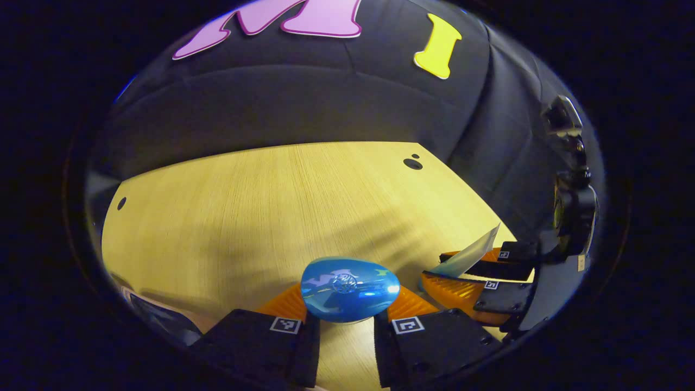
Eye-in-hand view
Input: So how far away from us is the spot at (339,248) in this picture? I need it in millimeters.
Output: 226
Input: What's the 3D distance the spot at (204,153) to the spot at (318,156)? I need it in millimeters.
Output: 304
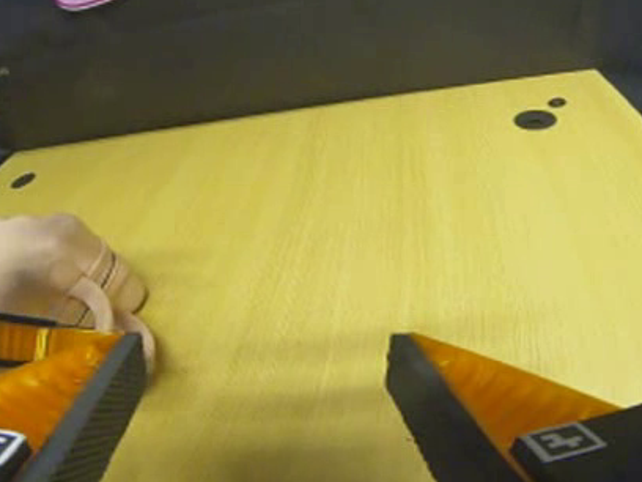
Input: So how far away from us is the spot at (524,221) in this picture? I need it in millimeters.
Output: 466
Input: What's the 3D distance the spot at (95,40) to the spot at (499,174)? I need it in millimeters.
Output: 599
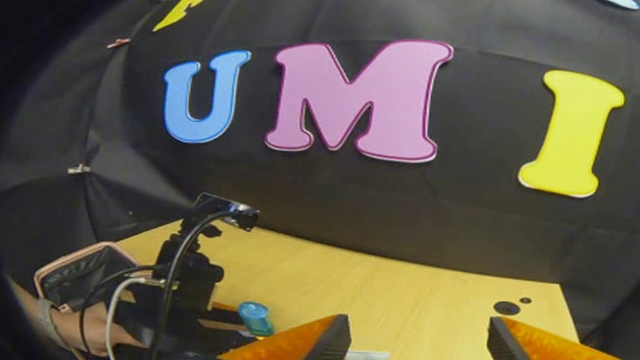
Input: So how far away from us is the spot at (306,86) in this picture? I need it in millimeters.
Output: 564
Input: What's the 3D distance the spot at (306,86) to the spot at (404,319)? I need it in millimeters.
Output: 558
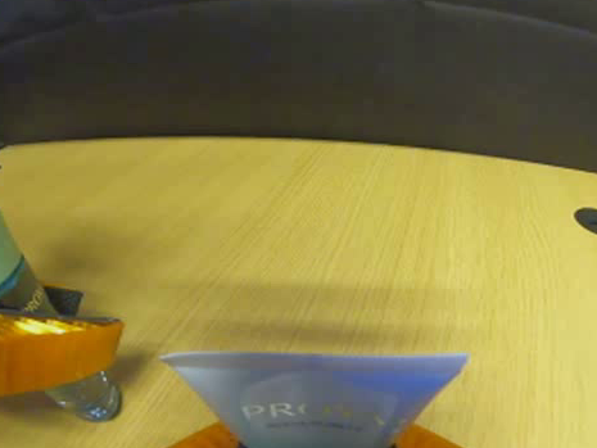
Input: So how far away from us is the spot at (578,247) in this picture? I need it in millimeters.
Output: 248
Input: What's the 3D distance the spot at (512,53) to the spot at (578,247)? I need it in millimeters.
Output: 238
